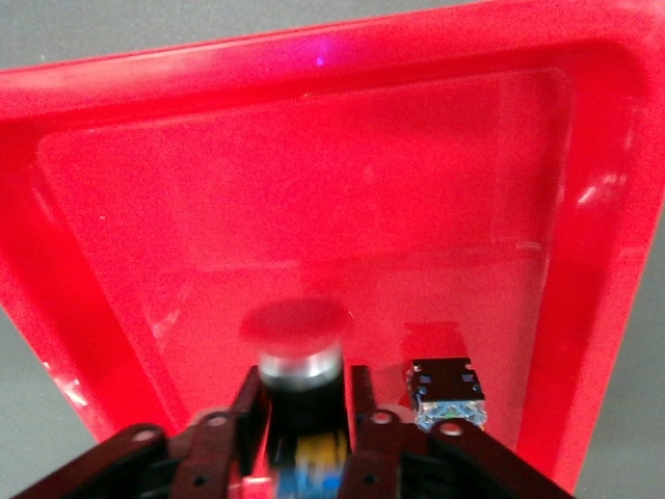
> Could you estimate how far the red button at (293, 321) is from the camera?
approximately 21.1 cm
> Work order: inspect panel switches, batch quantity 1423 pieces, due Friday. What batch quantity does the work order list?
The work order lists a batch quantity of 1423 pieces.
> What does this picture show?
A dark gripper holds a red-topped push button with a silver collar over a red tray on a grey surface, with a small black and clear component also in the tray.
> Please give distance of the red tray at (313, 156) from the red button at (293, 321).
approximately 8.8 cm
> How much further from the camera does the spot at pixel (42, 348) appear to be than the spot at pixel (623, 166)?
approximately 4.2 cm
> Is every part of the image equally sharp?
No, the item between the gripper's fingers is noticeably blurred.
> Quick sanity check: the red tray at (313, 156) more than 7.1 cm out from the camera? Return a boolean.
true
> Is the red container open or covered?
It is open, with no lid over it.
